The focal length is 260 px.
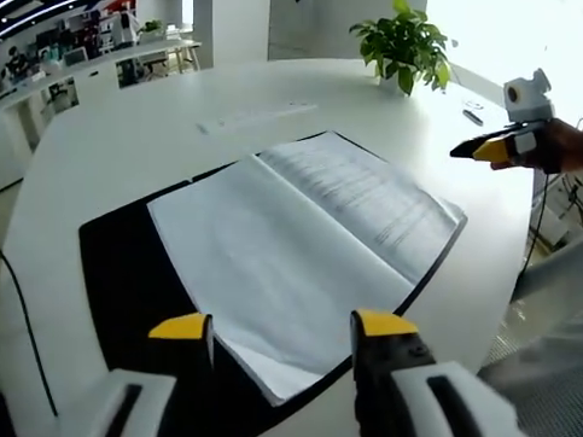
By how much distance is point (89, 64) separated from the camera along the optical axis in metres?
1.488

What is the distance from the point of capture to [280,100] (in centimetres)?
61.2

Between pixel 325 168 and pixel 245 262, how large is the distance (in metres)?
0.197

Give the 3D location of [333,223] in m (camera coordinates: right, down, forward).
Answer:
(0.050, 0.007, 0.301)

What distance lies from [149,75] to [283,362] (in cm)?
449.1

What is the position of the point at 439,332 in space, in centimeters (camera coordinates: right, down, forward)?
(15.4, 12.1, 21.3)

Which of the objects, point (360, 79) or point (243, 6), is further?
point (243, 6)

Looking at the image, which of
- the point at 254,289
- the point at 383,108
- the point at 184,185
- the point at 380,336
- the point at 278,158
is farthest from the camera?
the point at 383,108

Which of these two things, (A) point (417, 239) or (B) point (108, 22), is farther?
(B) point (108, 22)

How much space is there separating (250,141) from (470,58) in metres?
2.398

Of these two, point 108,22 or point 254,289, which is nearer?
point 254,289

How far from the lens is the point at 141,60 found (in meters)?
2.951

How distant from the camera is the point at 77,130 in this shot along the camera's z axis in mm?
470

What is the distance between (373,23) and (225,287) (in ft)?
3.195

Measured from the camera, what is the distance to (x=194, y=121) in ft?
1.639

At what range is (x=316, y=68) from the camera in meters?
0.988

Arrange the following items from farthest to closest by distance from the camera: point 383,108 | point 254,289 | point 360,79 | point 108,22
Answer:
point 108,22 → point 360,79 → point 383,108 → point 254,289

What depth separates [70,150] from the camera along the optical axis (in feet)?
1.324

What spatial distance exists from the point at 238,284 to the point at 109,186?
276 millimetres

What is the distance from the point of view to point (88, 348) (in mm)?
163

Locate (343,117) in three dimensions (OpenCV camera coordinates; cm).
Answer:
(12.5, -23.6, 56.1)

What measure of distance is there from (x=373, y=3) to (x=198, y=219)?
9.410 feet

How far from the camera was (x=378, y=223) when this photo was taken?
305mm
